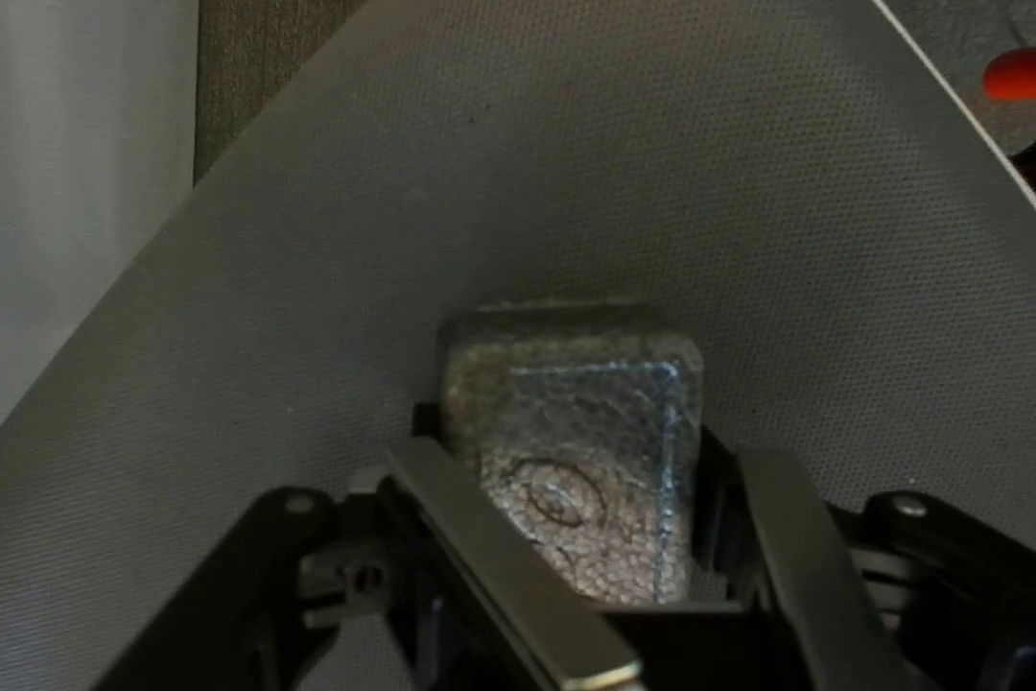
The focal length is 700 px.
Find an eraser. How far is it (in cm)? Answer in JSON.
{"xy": [576, 393], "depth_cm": 13.5}
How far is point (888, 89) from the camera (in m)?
0.156
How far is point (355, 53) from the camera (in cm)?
16.7
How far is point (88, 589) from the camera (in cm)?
20.5
